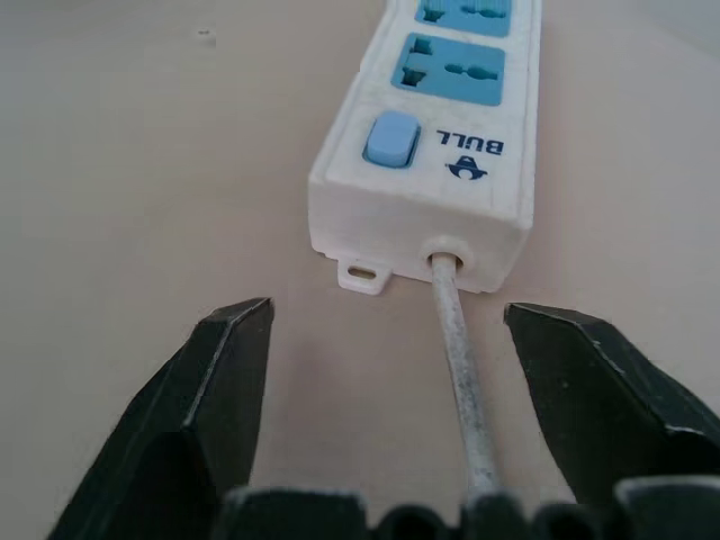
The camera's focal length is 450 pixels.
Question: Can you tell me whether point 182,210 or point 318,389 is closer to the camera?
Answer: point 318,389

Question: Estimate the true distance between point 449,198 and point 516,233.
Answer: 2.1 cm

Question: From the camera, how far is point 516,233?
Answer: 12.4 cm

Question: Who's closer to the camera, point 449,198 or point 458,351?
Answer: point 458,351

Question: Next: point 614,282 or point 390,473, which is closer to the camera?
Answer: point 390,473

